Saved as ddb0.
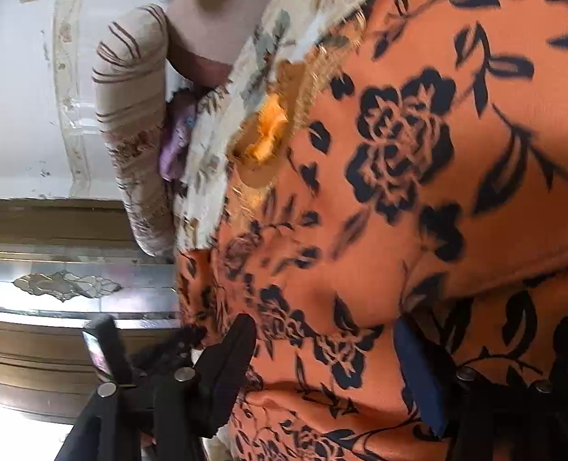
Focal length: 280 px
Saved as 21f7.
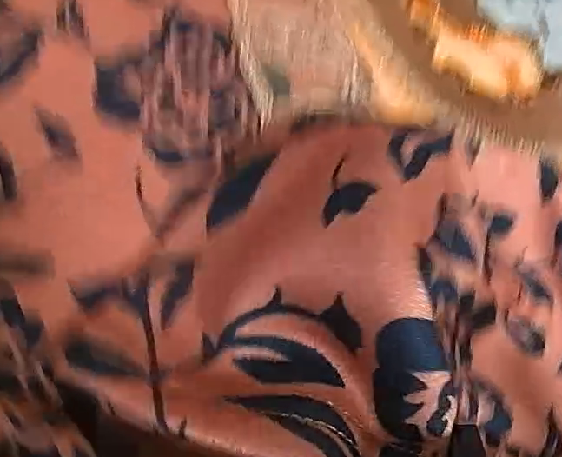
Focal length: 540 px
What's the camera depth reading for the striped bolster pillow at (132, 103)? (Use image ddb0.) 43.0 cm
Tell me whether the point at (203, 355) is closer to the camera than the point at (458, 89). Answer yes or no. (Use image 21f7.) yes
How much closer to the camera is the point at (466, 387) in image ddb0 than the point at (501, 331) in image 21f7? 13.0 cm
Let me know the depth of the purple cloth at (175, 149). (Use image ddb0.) 59.3 cm
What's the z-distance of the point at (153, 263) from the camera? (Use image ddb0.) 119.5 cm
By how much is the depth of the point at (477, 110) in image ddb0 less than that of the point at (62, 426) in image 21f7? 4.7 cm
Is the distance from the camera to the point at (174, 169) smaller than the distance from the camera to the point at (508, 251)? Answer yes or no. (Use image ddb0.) no
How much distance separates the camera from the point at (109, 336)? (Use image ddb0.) 22.5 cm
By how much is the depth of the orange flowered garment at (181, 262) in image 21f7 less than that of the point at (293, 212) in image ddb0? 4.0 cm
